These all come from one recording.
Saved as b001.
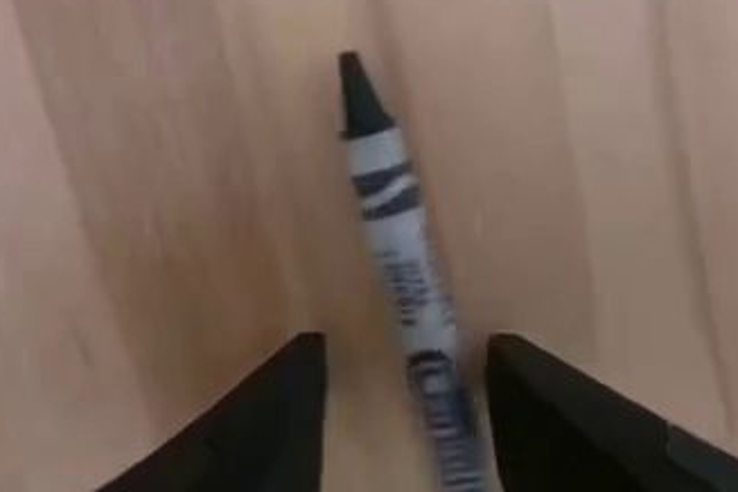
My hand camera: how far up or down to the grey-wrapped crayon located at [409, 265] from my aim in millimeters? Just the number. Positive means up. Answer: +15
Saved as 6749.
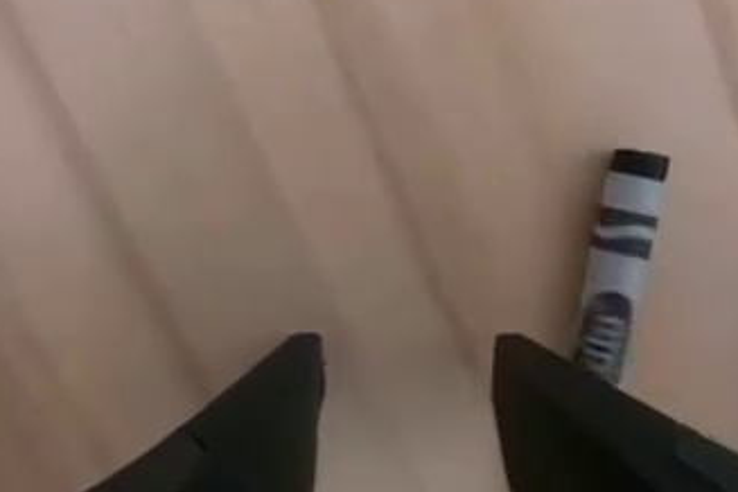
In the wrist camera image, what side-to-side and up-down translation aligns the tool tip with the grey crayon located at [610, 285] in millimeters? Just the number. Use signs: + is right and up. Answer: [+30, +9]
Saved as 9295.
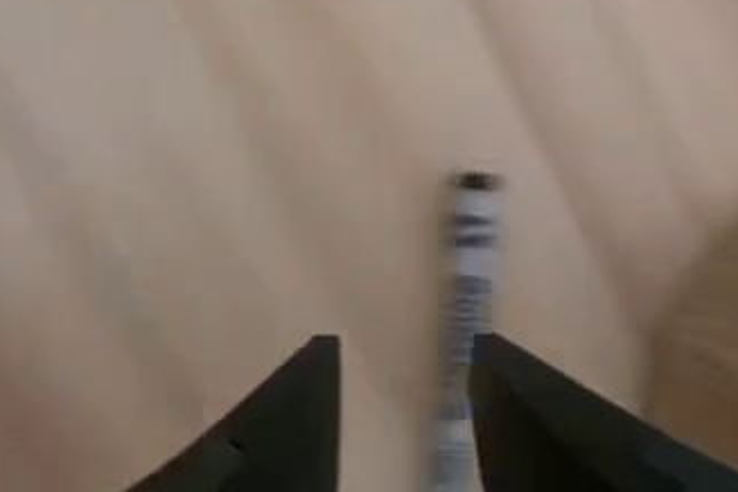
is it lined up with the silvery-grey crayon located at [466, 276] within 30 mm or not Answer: Yes
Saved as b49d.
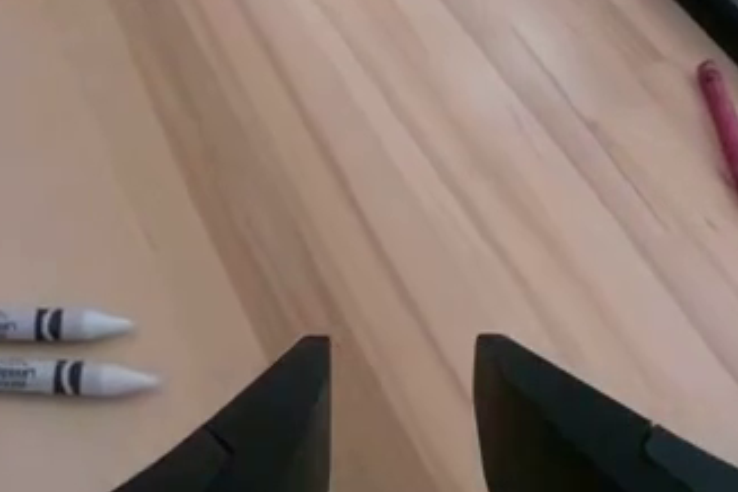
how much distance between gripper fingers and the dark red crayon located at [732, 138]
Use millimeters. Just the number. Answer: 260
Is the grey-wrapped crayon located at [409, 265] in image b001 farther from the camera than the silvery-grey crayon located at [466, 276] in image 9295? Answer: No
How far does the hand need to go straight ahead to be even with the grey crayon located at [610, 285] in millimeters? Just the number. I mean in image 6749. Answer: 6
